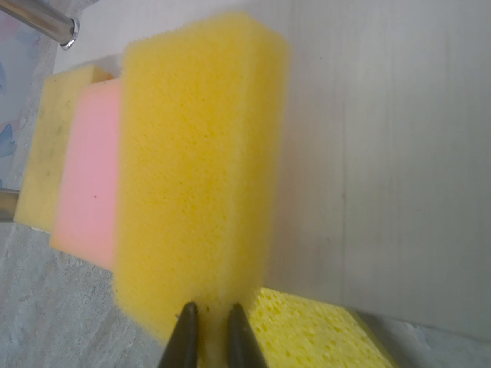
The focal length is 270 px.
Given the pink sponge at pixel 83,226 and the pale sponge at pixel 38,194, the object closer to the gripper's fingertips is the pink sponge.
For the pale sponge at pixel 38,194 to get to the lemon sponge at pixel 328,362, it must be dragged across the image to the right.
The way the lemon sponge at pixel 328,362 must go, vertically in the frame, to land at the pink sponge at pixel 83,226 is up.
